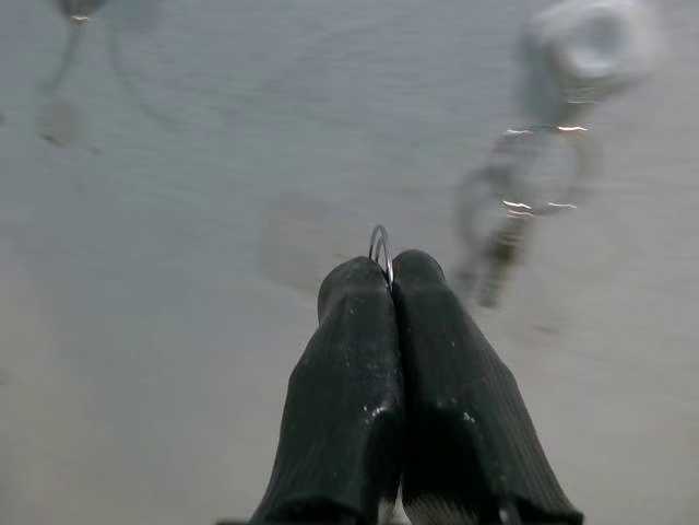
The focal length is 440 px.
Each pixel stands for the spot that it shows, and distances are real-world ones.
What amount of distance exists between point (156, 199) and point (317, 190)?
9.9cm

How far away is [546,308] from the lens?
0.227 metres

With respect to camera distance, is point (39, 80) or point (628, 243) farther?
point (39, 80)

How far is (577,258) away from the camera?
216mm

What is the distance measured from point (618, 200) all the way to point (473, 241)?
0.068 meters

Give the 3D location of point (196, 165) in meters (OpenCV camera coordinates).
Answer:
(-0.086, -0.051, 0.247)

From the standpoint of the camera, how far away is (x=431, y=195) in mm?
223

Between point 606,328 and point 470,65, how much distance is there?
148mm

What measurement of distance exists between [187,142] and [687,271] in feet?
0.860

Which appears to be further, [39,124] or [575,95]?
[39,124]

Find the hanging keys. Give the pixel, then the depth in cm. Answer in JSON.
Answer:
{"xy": [523, 197], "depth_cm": 21.2}

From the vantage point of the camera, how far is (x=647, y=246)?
208 millimetres

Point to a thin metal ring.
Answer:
(378, 242)

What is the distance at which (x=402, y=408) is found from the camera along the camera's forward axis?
60 mm

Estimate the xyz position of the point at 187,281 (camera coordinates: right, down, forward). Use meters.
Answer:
(-0.100, 0.015, 0.273)

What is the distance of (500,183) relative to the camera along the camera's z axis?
21.2cm

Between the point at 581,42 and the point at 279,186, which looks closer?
the point at 581,42

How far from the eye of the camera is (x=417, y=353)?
0.065 m

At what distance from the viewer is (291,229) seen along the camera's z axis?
248 mm
